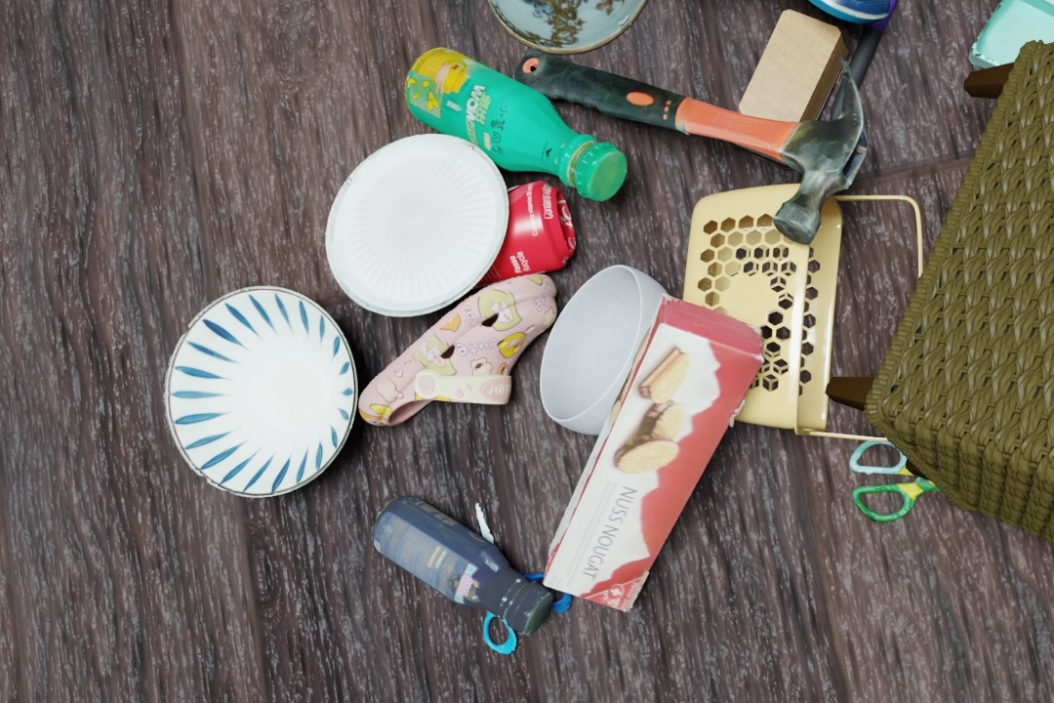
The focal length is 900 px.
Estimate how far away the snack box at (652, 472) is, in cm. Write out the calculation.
Edge pixels: (720, 312), (586, 598)
Actual span ≈ 23.0 cm
Span in the image = √((720 - 586)² + (598 - 312)²) = 316 px
Distance = focal length × actual span / span in the image = 900 × 23.0 / 316 = 65.5 cm
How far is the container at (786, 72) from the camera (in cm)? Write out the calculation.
Edge pixels: (821, 20), (774, 120)
Actual span ≈ 8.9 cm
Span in the image = √((821 - 774)² + (120 - 20)²) = 110 px
Distance = focal length × actual span / span in the image = 900 × 8.9 / 110 = 72.8 cm
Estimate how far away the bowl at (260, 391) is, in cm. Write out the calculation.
Edge pixels: (260, 286), (260, 497)
Actual span ≈ 18.4 cm
Span in the image = 497 - 286 = 211 px
Distance = focal length × actual span / span in the image = 900 × 18.4 / 211 = 78.5 cm
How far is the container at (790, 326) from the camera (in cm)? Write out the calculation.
Edge pixels: (797, 183), (797, 434)
Actual span ≈ 18.9 cm
Span in the image = 434 - 183 = 251 px
Distance = focal length × actual span / span in the image = 900 × 18.9 / 251 = 67.8 cm
